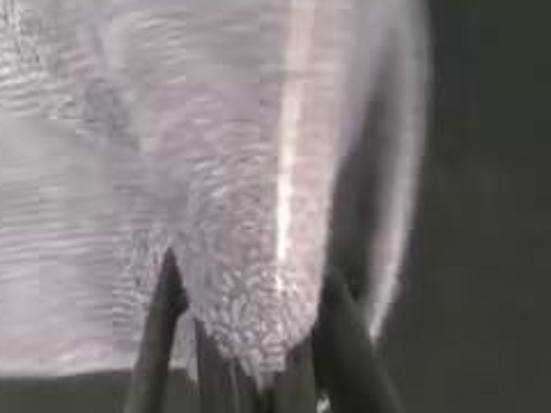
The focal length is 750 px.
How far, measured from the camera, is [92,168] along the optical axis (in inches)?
7.18

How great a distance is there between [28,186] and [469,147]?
11.4cm

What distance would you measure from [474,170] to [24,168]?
11.7 centimetres

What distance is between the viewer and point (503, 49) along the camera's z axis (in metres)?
0.200

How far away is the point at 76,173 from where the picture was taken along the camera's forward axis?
18.3 cm

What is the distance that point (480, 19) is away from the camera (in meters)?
0.196

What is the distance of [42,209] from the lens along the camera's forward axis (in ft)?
0.602

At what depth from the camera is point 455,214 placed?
0.210 metres

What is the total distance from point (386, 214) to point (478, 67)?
43 mm

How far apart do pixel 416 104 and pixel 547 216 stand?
53 mm

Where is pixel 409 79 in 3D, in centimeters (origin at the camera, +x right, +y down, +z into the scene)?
(3.3, -3.1, 19.6)

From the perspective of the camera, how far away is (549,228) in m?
0.220

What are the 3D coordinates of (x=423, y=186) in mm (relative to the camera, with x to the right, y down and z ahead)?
(38, -5, 205)

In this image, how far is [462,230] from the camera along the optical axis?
0.212 m

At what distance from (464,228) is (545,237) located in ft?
0.082

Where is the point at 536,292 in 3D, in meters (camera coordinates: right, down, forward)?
(0.075, 0.025, 0.225)

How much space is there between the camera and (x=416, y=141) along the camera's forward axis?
20.1 centimetres
